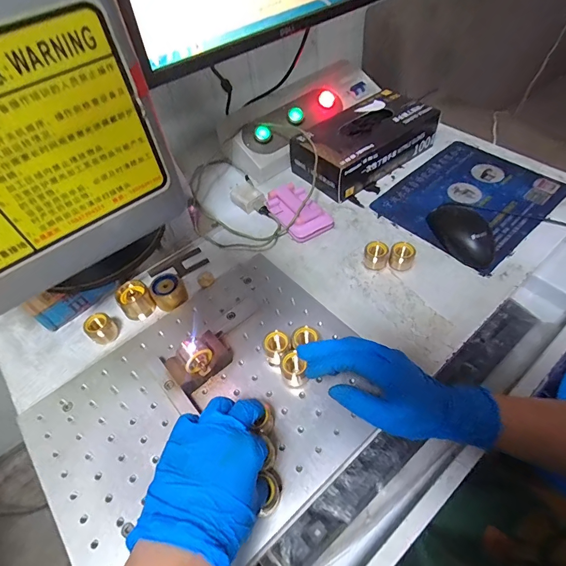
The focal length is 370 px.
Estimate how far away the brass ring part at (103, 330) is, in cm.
45.1
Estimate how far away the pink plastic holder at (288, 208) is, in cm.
56.0
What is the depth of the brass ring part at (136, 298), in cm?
47.3
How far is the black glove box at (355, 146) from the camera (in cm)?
61.5
